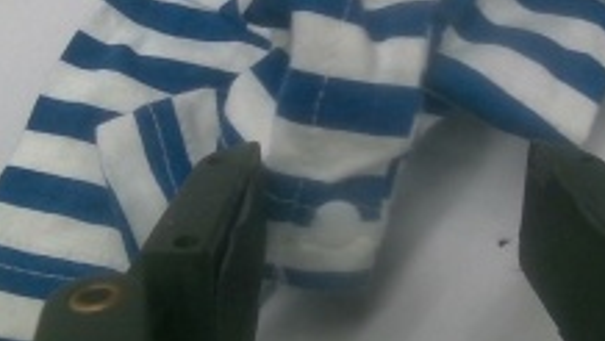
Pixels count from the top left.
[request] Tell me how far into the scene the surface at column 290, row 281 sits, measured from the camera. I need it in inches. Roughly is fine.
[reply] Roughly 4 inches from the viewpoint.
[request] Depth order question: does the surface at column 475, row 137 come after the surface at column 334, row 176 going away from the camera? Reply YES or NO.
[reply] YES
[request] Tell me the distance from the viewpoint to the surface at column 34, row 90. I need it in inches. Roughly is fine.
[reply] 6 inches.
[request] Compute the depth of the surface at column 523, row 20 in camera coordinates. I need it in inches. Roughly is fine.
[reply] Depth: 5 inches.
[request] Give me the depth of the surface at column 545, row 62. I need it in inches. Roughly is fine.
[reply] Around 5 inches.
